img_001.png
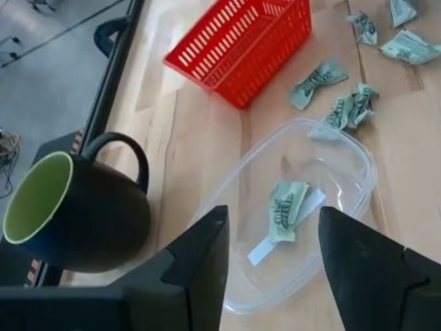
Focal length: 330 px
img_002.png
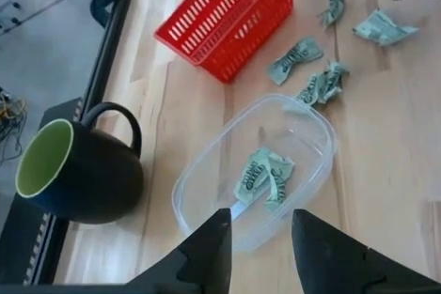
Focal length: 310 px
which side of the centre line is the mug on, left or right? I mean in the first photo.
left

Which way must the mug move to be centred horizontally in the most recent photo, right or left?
right

